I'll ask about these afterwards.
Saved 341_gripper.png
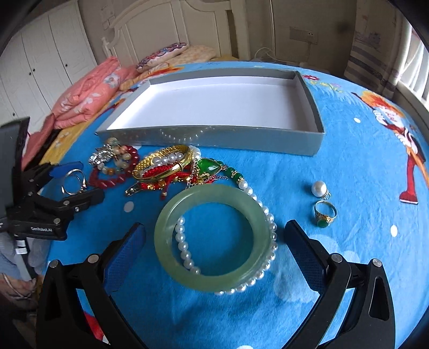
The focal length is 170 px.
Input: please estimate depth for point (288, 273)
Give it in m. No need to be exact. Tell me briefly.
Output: Roughly 0.09 m from the viewpoint.
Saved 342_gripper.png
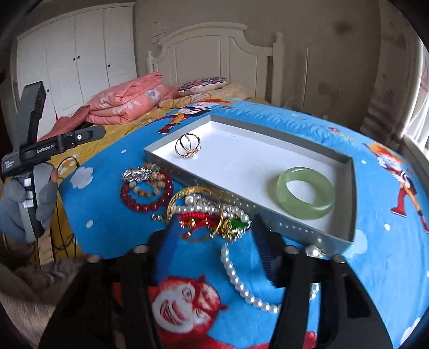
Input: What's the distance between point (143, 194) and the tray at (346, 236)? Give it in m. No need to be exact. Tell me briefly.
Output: About 0.24 m apart.
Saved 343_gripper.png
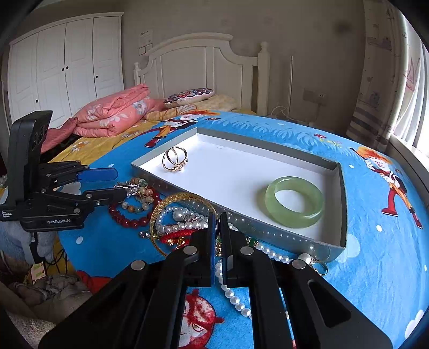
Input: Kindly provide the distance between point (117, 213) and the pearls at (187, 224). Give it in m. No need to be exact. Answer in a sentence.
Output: I'd say 0.10 m.
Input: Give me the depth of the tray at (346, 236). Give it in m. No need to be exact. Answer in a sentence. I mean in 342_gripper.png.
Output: I'd say 0.12 m.
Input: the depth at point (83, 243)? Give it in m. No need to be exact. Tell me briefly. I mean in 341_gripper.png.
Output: Estimated at 0.13 m.
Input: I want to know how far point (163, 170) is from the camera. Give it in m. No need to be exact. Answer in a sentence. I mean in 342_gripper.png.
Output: The camera is 0.22 m from point (163, 170).
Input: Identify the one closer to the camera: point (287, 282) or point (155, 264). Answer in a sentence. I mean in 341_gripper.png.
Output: Point (287, 282) is closer to the camera.
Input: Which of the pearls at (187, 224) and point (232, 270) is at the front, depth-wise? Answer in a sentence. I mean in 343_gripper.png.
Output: Point (232, 270) is closer to the camera.
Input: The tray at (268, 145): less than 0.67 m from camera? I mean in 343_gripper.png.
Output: yes
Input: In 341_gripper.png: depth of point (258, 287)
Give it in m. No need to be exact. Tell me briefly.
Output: Estimated at 0.09 m.
